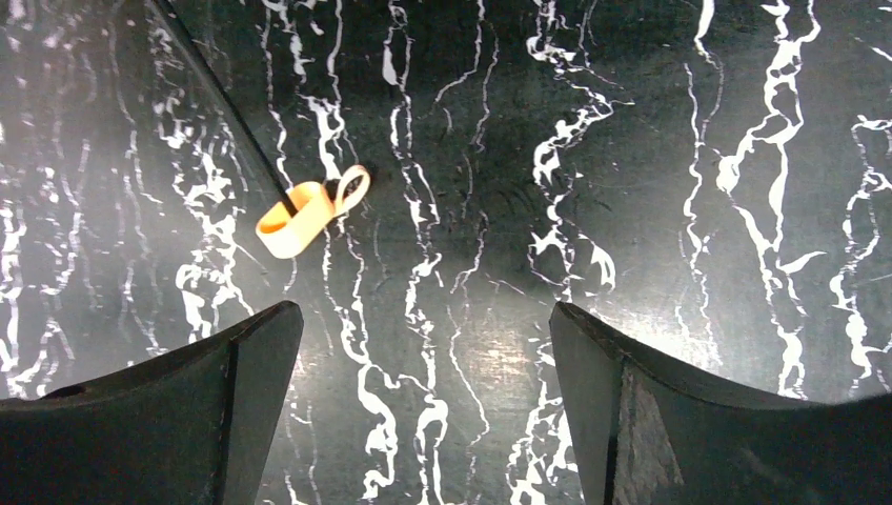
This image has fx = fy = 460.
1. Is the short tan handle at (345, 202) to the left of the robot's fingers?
yes
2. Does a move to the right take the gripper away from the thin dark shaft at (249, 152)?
yes
